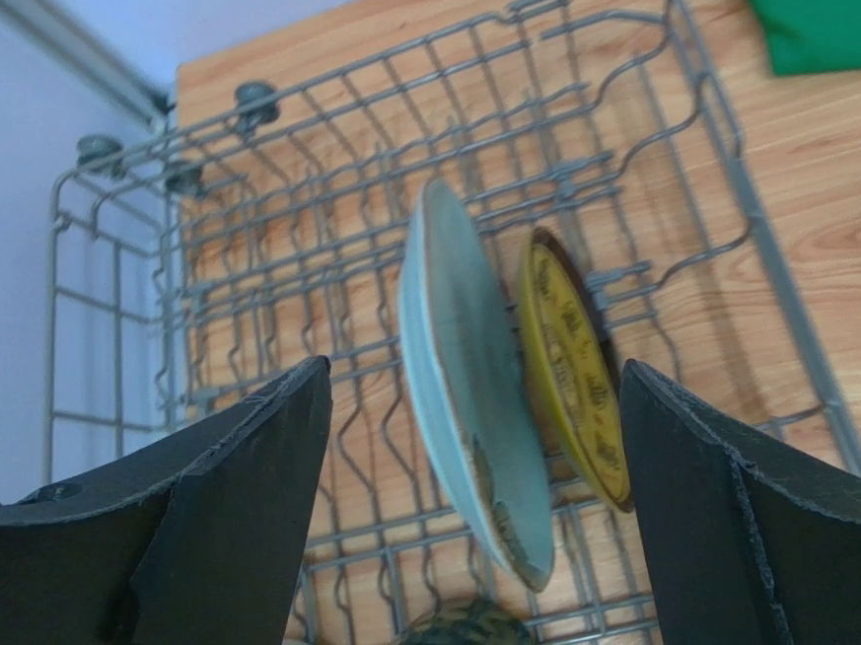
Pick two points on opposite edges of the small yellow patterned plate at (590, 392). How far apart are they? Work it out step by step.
Physical size: about 13.9 cm
Edge pixels: (535, 229), (609, 503)
Size in the image = sqrt((609 - 535)^2 + (503 - 229)^2) = 284 px
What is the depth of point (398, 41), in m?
0.529
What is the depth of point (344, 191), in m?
0.489
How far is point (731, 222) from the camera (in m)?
0.415
